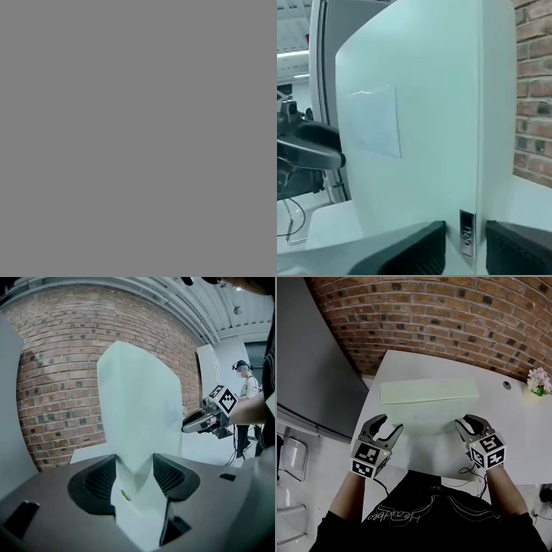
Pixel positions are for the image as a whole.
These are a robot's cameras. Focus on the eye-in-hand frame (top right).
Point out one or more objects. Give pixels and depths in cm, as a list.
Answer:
- box [432, 102]: 10.5 cm

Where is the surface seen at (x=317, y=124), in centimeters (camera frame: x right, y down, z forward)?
(-17.1, -2.2, 28.8)

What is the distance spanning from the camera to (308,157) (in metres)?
0.214

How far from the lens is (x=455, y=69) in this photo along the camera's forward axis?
0.302ft

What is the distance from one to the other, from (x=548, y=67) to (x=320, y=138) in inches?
21.74

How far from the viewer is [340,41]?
679 mm

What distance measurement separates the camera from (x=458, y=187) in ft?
0.324

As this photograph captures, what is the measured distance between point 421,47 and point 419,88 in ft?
0.092

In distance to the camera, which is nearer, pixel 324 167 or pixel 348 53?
pixel 348 53

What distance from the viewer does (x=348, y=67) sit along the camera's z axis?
181 mm

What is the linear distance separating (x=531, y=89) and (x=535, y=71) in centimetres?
5.4

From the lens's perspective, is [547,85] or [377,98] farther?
[547,85]

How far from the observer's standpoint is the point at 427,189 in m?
0.117

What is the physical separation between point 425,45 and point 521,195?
0.447 m

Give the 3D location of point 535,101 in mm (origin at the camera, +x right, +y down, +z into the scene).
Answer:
(347, -110, 392)

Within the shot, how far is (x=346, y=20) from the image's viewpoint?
0.670 m

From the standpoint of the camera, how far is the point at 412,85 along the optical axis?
0.374 ft

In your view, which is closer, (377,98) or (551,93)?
(377,98)
